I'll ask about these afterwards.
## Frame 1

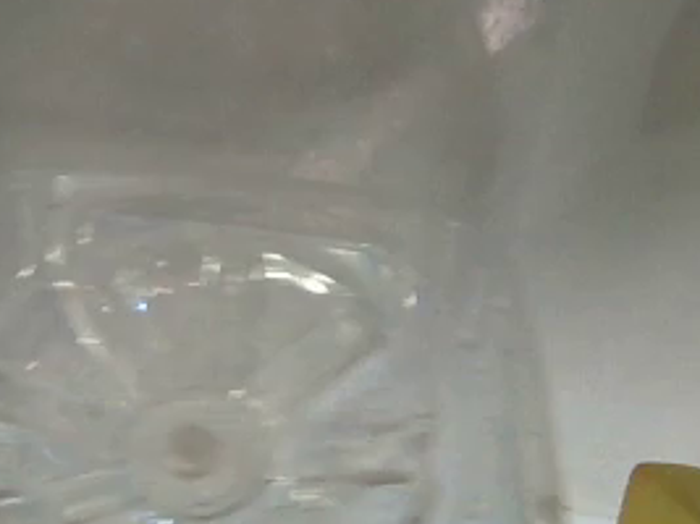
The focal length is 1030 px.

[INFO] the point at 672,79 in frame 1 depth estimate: 9.7 centimetres
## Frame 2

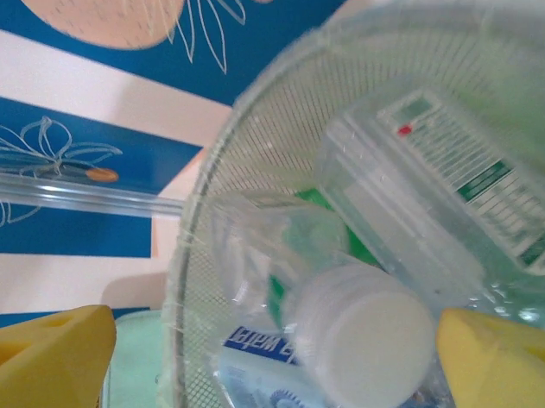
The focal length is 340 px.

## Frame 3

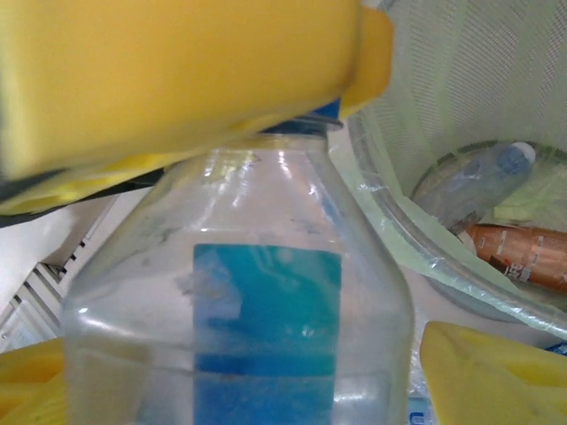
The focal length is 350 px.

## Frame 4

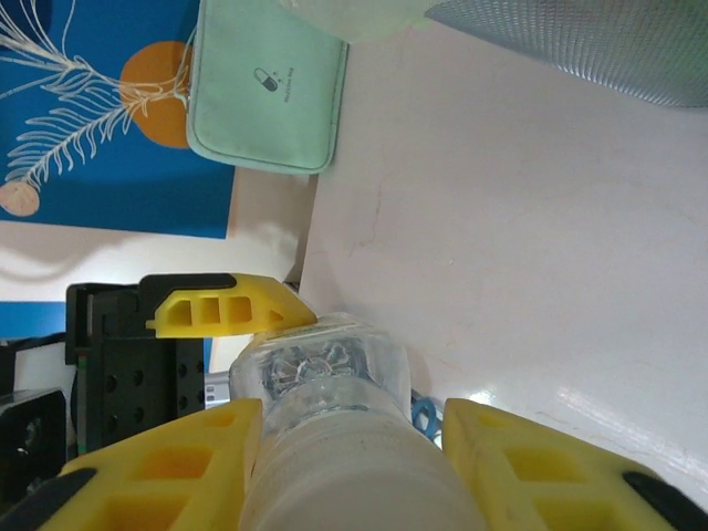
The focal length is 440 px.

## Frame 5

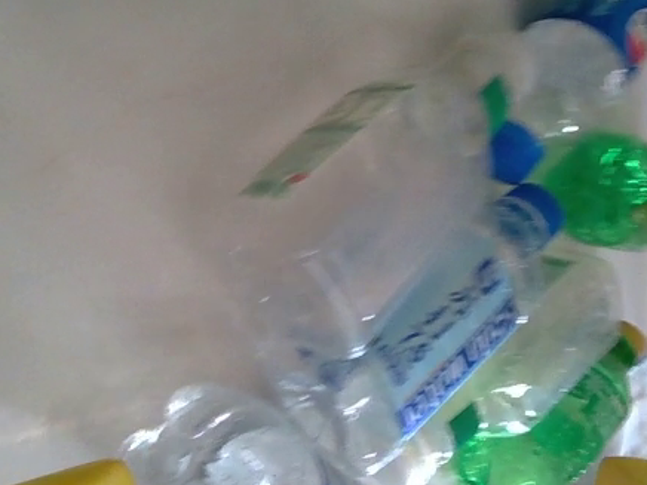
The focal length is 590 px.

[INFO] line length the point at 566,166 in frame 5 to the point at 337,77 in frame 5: 14.0 centimetres
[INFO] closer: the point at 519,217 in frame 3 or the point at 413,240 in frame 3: the point at 413,240 in frame 3
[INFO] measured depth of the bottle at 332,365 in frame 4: 11.9 centimetres
